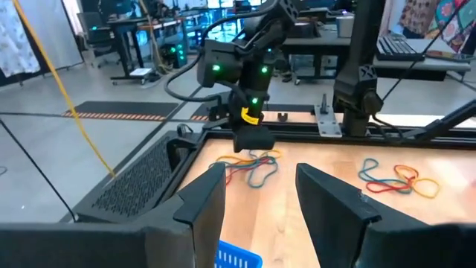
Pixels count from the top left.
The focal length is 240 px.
> whats the distance gripper tips -> the blue basket located at x=233, y=257
Reply in plain English.
Looks like 0.218 m.
